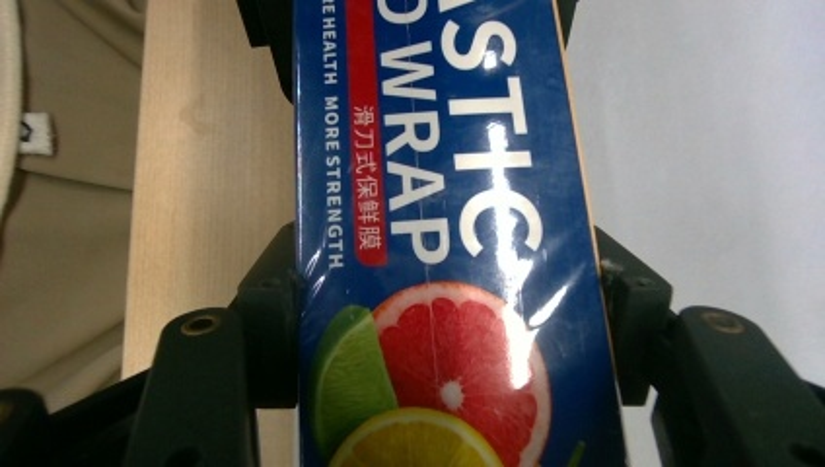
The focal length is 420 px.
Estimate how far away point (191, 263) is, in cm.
17.5
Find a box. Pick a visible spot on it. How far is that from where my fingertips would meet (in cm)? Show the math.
Where the fingertips would meet: pixel (445, 257), depth ≈ 11.2 cm
Box: pixel (448, 244), depth ≈ 6.3 cm
Forward = object depth - fingertip depth = 6.3 - 11.2 = -4.9 cm
Right of the fingertips ≈ -0.3 cm
Down from the fingertips ≈ -0.5 cm
Straight-line distance = √(forward² + right² + down²) = √((-4.9)² + (-0.3)² + (-0.5)²) = 4.9 cm
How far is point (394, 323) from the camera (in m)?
0.06
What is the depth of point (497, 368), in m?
0.06
